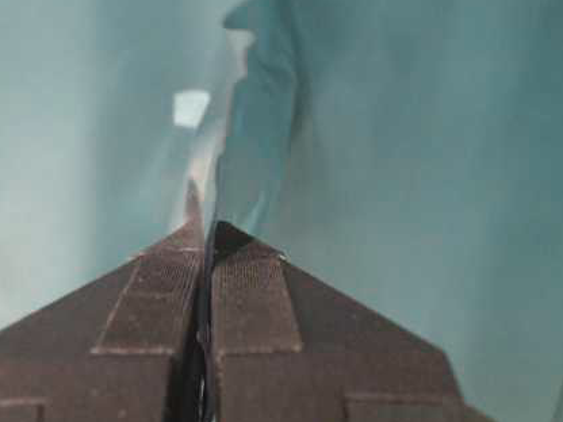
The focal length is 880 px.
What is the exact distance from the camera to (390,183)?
1.035 ft

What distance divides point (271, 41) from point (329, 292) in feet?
0.63

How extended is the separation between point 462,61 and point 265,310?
0.21 meters

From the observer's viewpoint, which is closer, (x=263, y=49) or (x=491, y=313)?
(x=263, y=49)

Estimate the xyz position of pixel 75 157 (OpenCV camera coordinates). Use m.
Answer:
(-0.072, -0.019, 0.305)

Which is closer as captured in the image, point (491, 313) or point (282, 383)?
point (282, 383)

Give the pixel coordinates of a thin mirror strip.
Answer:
(253, 107)

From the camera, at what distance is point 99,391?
8.2cm

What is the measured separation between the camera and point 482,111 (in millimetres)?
307

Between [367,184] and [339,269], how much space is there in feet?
0.12

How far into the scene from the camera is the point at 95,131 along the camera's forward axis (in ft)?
0.99

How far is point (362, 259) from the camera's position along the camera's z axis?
0.33 meters

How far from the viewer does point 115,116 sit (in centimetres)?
30.0

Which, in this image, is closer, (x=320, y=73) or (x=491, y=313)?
(x=320, y=73)

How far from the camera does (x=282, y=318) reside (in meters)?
0.10

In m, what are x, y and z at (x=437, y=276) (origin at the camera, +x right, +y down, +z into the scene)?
(0.058, 0.024, 0.332)

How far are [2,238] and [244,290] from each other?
0.23 m

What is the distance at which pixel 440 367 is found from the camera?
0.284 ft
